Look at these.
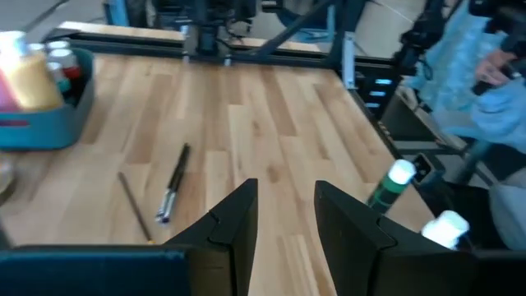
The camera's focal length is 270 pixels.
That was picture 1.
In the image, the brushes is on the left.
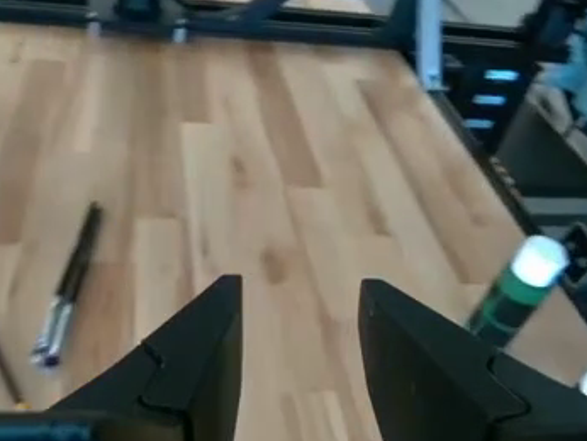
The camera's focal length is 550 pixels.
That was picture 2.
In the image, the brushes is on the left.
